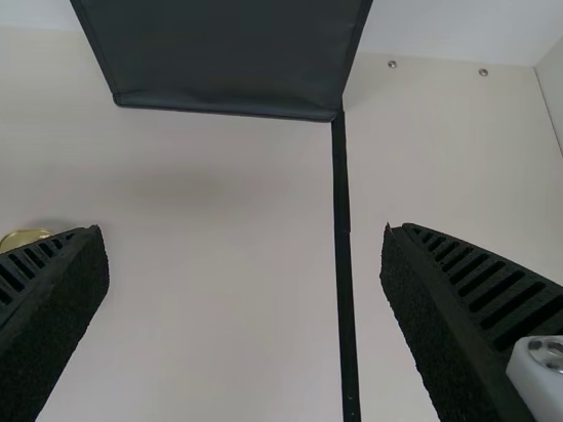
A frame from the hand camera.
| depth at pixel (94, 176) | 47.7 cm |
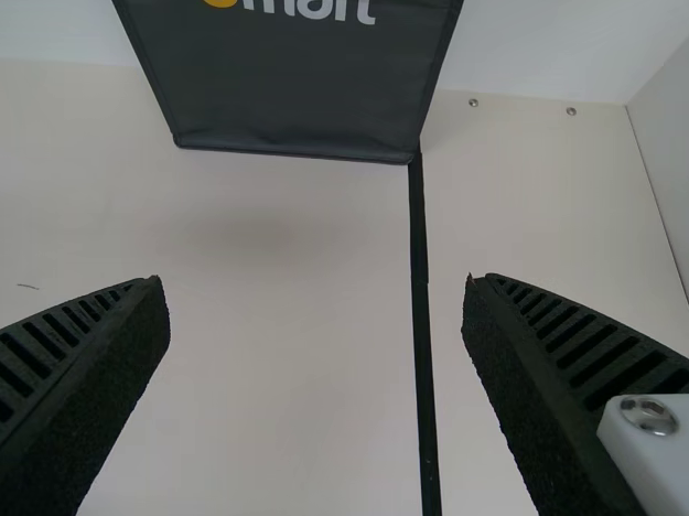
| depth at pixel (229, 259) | 47.1 cm |
